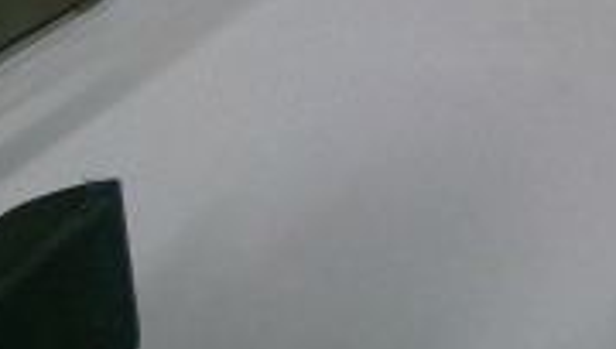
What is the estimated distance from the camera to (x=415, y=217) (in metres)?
0.154

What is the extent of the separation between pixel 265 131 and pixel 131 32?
48 millimetres

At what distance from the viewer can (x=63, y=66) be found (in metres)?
0.189

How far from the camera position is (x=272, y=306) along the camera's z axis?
14.5cm

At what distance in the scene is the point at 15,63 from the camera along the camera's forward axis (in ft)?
0.624

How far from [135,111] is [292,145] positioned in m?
0.038

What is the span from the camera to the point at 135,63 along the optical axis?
0.615 feet

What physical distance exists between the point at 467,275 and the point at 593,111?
0.180 feet

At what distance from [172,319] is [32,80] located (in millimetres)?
76

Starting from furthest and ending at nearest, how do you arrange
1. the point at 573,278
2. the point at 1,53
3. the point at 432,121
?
the point at 1,53 → the point at 432,121 → the point at 573,278

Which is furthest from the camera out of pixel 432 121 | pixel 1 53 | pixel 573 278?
pixel 1 53

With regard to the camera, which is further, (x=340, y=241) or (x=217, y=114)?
(x=217, y=114)

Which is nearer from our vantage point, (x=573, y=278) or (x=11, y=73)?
(x=573, y=278)

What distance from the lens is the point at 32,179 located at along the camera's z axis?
16.9cm

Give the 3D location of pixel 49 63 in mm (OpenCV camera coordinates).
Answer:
(-61, -27, 189)

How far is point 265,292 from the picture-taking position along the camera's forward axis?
147mm

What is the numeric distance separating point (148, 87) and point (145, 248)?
0.045 metres

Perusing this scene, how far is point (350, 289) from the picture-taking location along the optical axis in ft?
0.476

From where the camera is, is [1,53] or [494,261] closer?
[494,261]

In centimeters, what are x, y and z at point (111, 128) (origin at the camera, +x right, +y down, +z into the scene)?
(-4.3, -1.0, 17.6)

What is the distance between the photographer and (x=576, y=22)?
0.185 meters

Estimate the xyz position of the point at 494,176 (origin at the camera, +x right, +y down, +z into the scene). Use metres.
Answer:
(0.041, 0.000, 0.158)

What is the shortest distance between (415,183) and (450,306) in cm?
3.0
